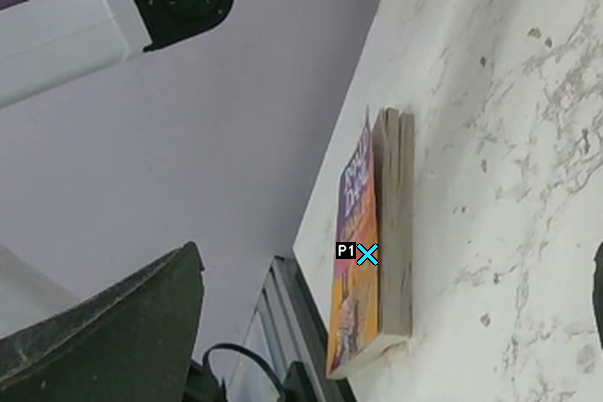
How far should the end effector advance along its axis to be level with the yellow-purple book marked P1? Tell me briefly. 21.6 centimetres.
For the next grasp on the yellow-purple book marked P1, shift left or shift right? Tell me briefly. From what I can see, left.
